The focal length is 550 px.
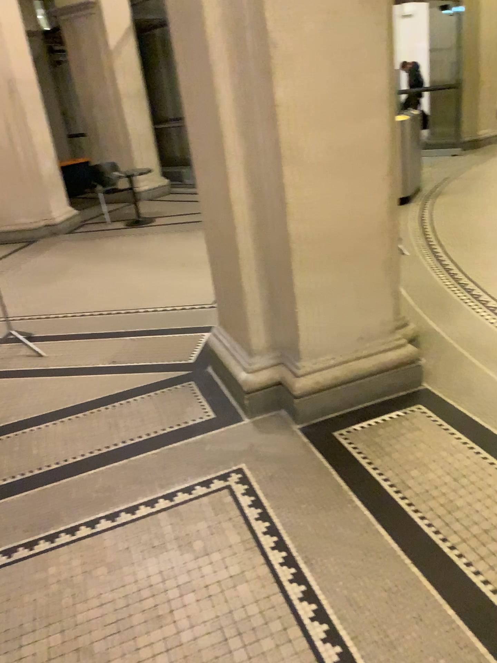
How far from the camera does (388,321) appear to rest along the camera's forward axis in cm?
279

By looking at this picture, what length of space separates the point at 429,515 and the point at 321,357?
923 mm

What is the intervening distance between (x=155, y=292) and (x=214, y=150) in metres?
2.39

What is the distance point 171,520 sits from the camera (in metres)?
2.18

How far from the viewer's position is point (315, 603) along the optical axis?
1.75 m

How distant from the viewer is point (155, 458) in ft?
8.49

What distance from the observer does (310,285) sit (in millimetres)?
2553

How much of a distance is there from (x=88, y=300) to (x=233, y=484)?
9.75 ft

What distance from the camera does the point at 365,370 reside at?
272cm

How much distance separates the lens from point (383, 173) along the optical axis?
247 centimetres

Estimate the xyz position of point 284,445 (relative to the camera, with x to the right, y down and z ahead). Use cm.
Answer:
(17, 56, 253)

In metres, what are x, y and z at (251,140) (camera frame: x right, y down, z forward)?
(0.02, -0.80, 2.39)

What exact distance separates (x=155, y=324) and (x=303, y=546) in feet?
8.33

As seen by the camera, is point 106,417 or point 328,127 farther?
point 106,417

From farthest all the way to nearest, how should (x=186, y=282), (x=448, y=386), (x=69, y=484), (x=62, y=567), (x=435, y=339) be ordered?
(x=186, y=282) → (x=435, y=339) → (x=448, y=386) → (x=69, y=484) → (x=62, y=567)

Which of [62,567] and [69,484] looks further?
[69,484]

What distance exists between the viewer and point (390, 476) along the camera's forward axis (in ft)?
7.34

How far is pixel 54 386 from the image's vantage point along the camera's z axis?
342cm

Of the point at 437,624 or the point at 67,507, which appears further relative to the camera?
the point at 67,507

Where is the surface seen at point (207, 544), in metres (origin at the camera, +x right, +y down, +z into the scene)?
(-0.15, 0.81, 2.03)

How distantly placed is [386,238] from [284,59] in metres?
0.92

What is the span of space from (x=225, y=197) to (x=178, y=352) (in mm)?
1345

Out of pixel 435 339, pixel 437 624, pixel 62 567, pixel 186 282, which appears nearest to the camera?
pixel 437 624
